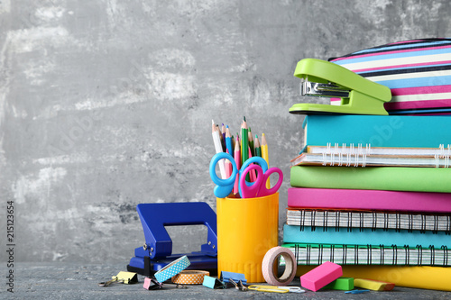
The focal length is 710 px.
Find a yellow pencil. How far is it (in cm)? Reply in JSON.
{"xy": [265, 155], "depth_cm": 91.2}
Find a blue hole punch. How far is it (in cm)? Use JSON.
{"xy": [163, 241], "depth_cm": 89.7}
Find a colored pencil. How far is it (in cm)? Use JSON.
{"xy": [217, 148], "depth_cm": 90.1}
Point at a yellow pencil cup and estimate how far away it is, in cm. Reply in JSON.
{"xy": [246, 234], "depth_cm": 86.4}
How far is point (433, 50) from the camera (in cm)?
89.9
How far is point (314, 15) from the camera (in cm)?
120.6
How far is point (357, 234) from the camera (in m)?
0.858
